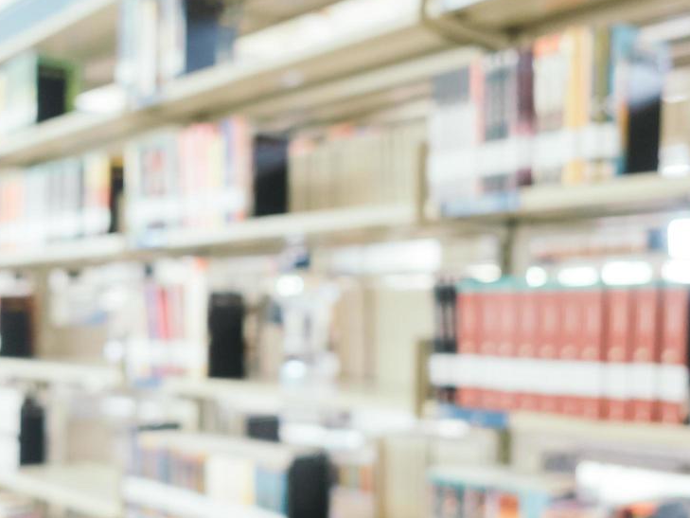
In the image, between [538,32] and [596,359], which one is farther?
[538,32]

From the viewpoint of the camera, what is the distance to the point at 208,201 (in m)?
2.43

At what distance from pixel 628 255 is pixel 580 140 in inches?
50.4

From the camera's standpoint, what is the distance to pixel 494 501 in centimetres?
178

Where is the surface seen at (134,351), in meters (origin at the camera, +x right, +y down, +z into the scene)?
(-0.63, 0.28, 2.68)

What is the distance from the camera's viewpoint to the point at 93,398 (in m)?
3.59

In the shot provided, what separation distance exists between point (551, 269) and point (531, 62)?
690mm

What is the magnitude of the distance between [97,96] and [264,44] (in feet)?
5.56

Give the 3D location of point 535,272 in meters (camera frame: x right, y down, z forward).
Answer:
(0.41, 0.03, 2.07)

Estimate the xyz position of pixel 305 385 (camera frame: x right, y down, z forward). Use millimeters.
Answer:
(-97, 307, 2207)

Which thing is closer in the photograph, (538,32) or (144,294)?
(538,32)

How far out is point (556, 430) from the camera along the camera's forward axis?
1681mm

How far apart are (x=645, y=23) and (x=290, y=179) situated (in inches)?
36.2

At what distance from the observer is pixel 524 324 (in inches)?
69.2

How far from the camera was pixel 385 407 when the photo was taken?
194 cm

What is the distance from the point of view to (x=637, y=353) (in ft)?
5.30

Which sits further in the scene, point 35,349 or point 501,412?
point 35,349

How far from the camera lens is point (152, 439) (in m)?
2.59

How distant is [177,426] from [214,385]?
492 mm

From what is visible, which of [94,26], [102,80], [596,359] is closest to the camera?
[596,359]

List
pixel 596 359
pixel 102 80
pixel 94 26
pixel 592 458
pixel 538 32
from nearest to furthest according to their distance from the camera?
pixel 596 359 < pixel 538 32 < pixel 592 458 < pixel 94 26 < pixel 102 80

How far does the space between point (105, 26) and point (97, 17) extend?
9 cm

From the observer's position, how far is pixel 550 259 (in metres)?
2.73
